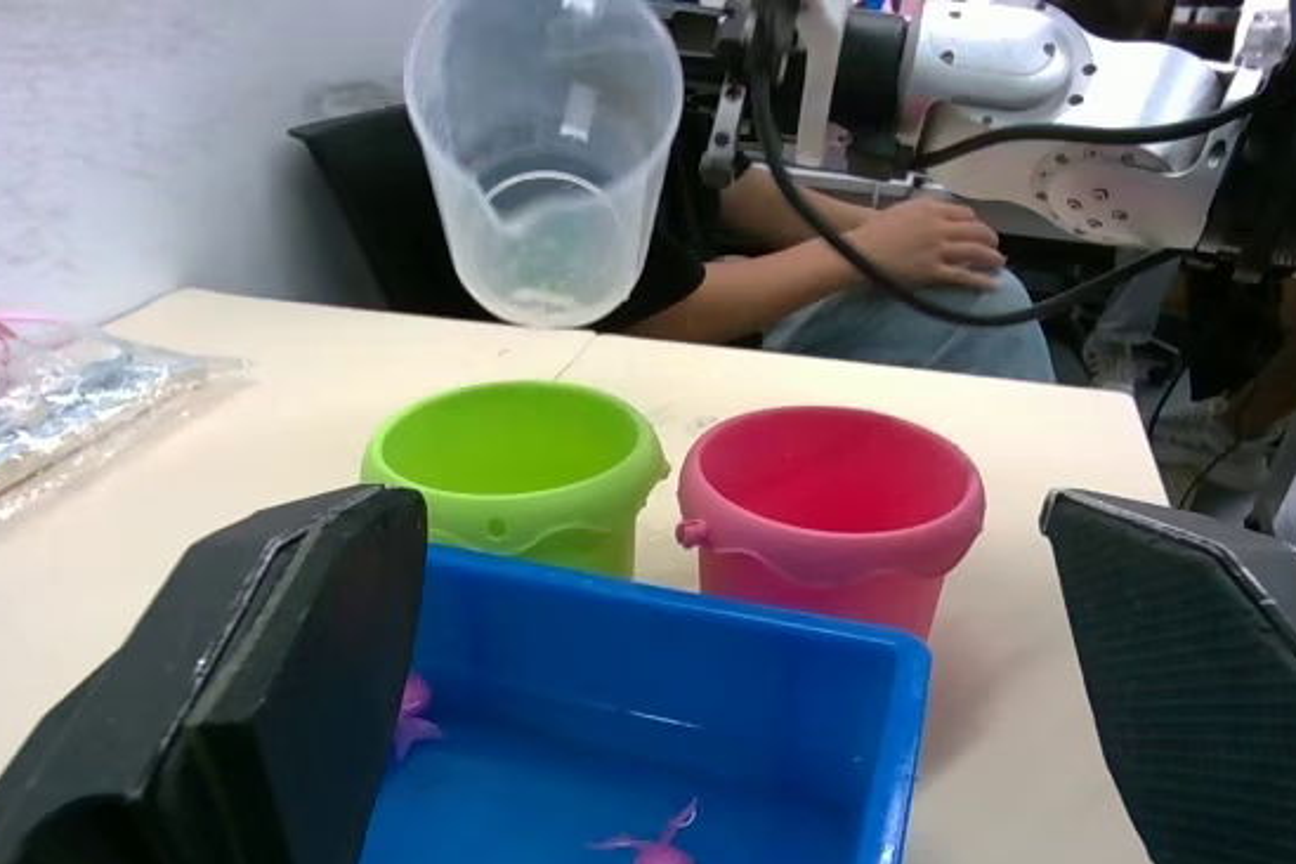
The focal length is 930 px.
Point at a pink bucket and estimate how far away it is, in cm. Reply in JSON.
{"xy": [825, 496], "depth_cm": 37.9}
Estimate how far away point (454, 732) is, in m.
0.338
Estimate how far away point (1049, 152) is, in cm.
32.4
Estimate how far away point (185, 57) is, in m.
0.774
